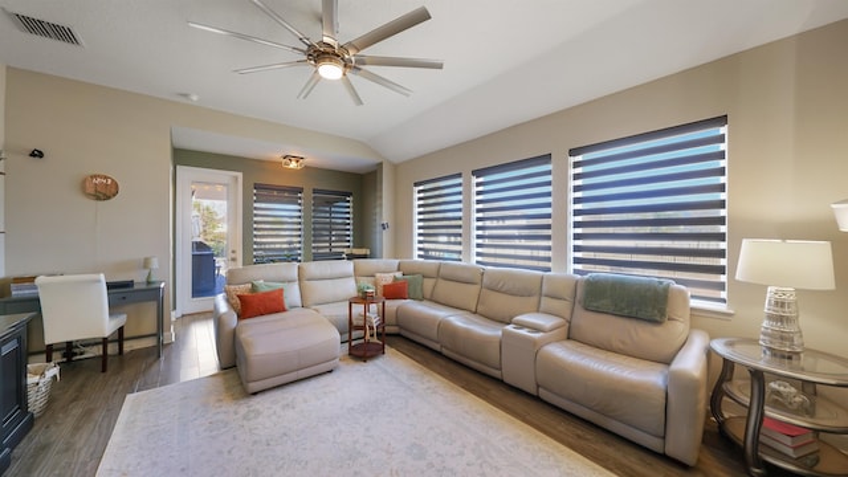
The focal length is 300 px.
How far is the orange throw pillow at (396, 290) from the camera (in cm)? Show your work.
Edges: (382, 289), (408, 289)
Physical span ≈ 38.6 cm
Span in pixels = 408 − 382 = 26 px
Distance from the camera = focal length × physical span ÷ span in pixels = 300 × 38.6 ÷ 26 = 445.4 cm
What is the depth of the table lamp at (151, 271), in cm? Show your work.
Edges: (150, 256), (150, 283)
Physical span ≈ 32.3 cm
Span in pixels = 283 − 256 = 27 px
Distance from the camera = focal length × physical span ÷ span in pixels = 300 × 32.3 ÷ 27 = 358.9 cm
